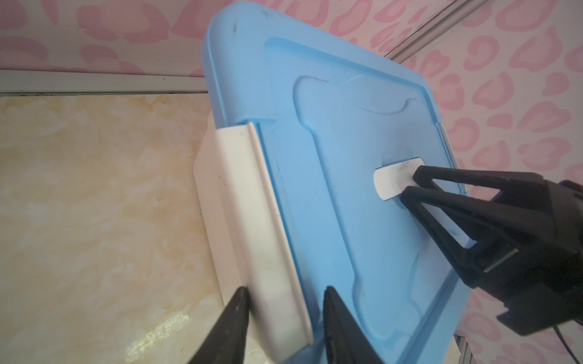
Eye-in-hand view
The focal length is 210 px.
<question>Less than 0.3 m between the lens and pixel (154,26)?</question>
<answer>yep</answer>
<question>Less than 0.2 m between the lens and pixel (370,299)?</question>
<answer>yep</answer>
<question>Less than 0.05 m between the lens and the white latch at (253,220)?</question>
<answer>nope</answer>
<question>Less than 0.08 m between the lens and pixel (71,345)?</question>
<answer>nope</answer>
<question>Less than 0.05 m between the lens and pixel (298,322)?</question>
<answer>nope</answer>
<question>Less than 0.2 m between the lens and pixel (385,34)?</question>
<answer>nope</answer>
